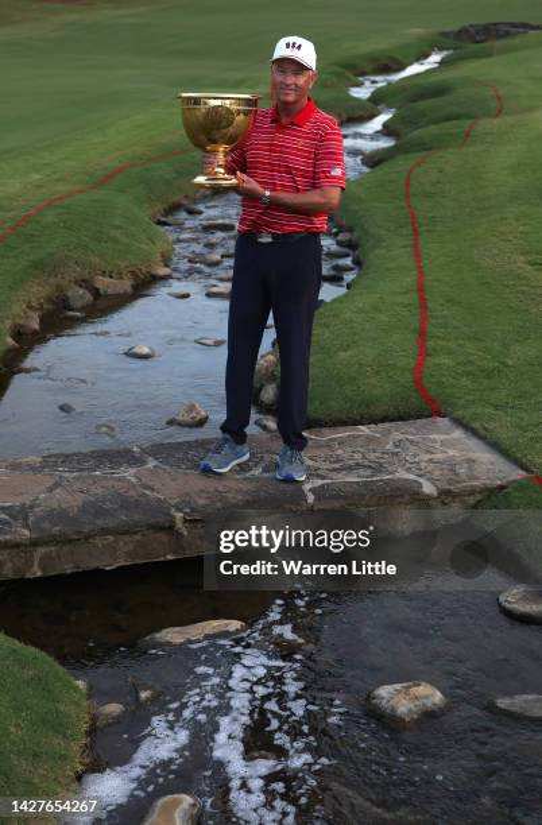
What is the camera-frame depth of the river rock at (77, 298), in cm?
1386.7
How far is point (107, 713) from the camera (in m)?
5.852
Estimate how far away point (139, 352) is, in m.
12.070
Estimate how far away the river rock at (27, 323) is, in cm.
1277.3
